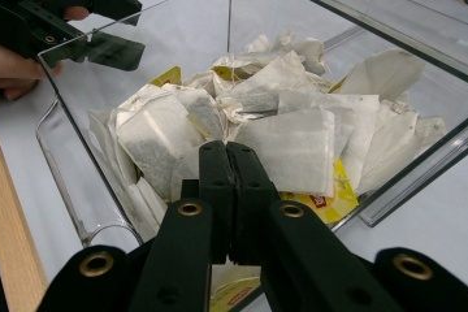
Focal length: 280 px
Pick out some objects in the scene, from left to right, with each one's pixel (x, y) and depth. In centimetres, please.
1. white tea bag: [125, 165]; 15.3 cm
2. white tea bag: [156, 137]; 15.2 cm
3. white tea bag: [157, 207]; 14.4 cm
4. white tea bag: [204, 115]; 16.2 cm
5. white tea bag: [204, 79]; 18.5 cm
6. white tea bag: [243, 65]; 17.2 cm
7. white tea bag: [260, 43]; 20.9 cm
8. white tea bag: [264, 103]; 15.7 cm
9. white tea bag: [284, 42]; 19.7 cm
10. white tea bag: [295, 150]; 12.8 cm
11. white tea bag: [312, 50]; 18.3 cm
12. white tea bag: [345, 118]; 13.2 cm
13. white tea bag: [389, 73]; 13.7 cm
14. white tea bag: [394, 130]; 13.1 cm
15. white tea bag: [429, 130]; 12.2 cm

